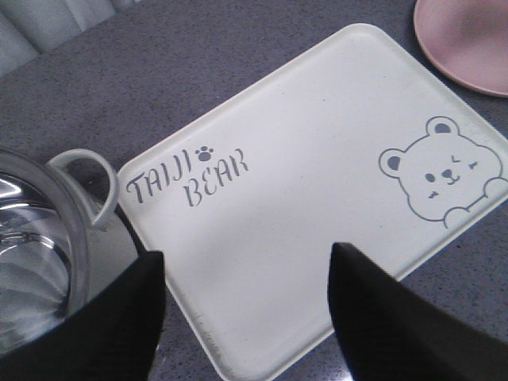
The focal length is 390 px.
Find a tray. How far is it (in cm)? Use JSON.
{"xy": [348, 147], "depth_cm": 44.1}
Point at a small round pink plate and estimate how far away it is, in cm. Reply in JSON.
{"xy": [461, 33], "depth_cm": 48.5}
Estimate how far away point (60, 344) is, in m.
0.069
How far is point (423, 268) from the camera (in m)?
0.388
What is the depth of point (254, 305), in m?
0.381
